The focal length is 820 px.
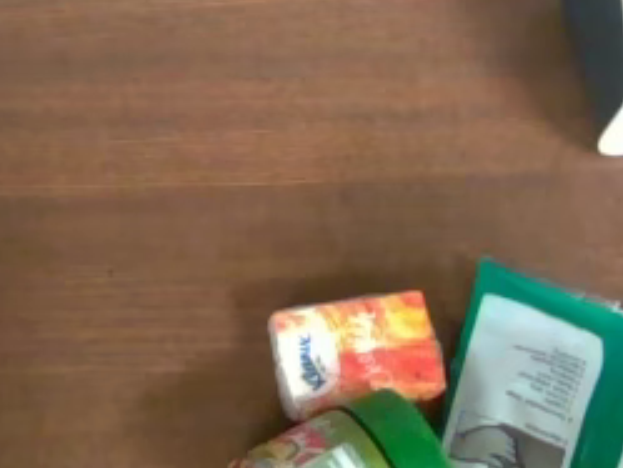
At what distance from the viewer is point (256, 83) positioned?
18.62 inches

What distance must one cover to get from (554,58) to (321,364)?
0.250 metres

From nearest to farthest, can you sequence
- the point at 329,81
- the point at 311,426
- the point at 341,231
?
the point at 311,426
the point at 341,231
the point at 329,81

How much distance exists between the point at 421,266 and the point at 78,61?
0.225m

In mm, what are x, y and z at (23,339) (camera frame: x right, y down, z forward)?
(-147, 54, 397)

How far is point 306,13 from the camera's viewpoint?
1.628 feet

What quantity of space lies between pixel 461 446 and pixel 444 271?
0.091 metres

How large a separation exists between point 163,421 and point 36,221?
0.417ft

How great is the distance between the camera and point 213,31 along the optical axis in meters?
0.482

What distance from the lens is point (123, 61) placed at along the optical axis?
1.523 feet

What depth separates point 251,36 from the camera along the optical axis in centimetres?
48.4

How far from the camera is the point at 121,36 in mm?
470

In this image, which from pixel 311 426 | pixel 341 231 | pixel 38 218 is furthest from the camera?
pixel 341 231

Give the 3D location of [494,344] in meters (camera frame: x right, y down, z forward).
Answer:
(0.090, 0.056, 0.439)

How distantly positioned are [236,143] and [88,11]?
123 millimetres

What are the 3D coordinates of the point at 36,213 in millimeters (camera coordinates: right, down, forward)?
(-148, -11, 422)

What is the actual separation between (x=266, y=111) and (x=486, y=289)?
153mm

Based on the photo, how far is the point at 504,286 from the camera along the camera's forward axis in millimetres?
451

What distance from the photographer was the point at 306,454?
34.3 cm

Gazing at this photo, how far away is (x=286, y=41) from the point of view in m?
0.487

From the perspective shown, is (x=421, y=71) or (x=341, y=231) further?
(x=421, y=71)

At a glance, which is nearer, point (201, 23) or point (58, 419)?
point (58, 419)

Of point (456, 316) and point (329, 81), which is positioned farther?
point (329, 81)
